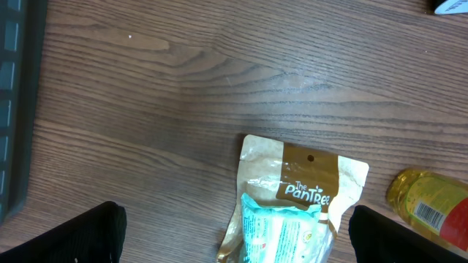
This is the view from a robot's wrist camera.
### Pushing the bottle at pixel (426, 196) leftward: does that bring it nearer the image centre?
Yes.

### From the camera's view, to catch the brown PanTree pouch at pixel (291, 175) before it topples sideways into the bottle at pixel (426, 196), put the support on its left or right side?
Right.

